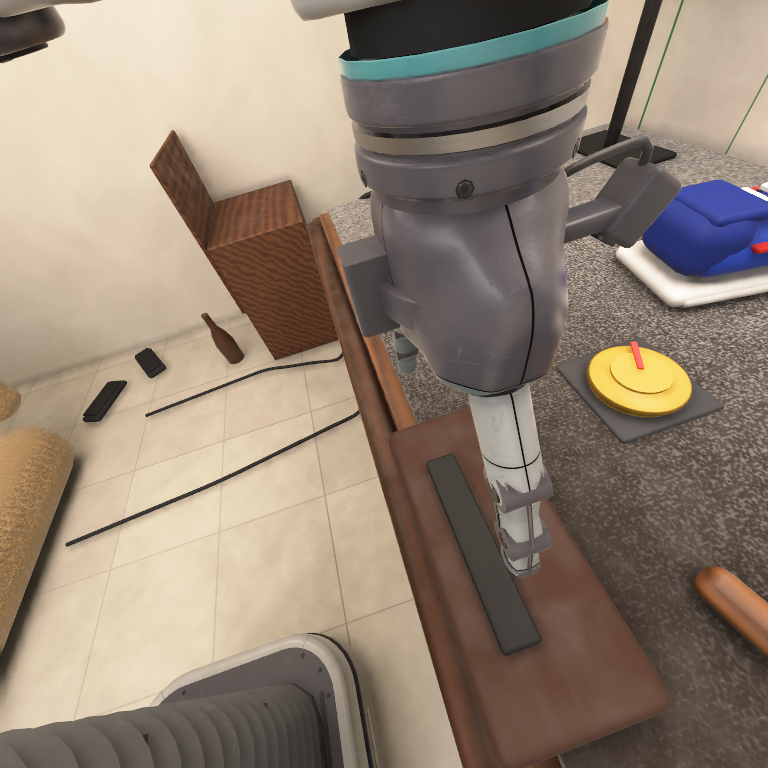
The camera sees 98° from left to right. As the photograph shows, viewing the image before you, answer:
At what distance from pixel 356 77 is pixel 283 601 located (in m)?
1.242

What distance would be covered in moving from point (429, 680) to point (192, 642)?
70.8 centimetres

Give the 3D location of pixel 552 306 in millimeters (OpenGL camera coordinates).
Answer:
(44, 20, -86)

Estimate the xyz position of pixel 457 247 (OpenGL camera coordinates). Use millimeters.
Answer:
(19, 35, -84)

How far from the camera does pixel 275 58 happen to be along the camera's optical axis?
1.291m

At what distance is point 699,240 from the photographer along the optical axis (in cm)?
46.5

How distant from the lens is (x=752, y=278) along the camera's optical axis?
49.8cm

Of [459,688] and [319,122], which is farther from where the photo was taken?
[319,122]

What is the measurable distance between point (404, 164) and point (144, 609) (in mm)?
1493

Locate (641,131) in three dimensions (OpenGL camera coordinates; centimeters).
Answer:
(74.7, 73.3, -95.9)

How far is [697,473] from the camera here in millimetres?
370

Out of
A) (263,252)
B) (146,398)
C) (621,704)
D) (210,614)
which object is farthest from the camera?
(146,398)

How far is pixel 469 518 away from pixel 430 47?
343 millimetres

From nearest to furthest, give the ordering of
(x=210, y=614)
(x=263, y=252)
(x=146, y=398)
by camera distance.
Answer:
(x=210, y=614) < (x=263, y=252) < (x=146, y=398)

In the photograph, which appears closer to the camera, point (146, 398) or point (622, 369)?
point (622, 369)

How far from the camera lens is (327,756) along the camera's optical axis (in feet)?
2.034

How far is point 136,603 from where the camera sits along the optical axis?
42.96 inches

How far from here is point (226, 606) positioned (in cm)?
104.0

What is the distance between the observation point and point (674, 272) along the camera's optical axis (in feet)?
1.746

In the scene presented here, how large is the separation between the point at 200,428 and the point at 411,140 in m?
1.699

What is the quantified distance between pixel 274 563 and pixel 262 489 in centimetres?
27.9

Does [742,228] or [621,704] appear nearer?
[621,704]

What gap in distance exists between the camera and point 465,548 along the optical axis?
0.315m
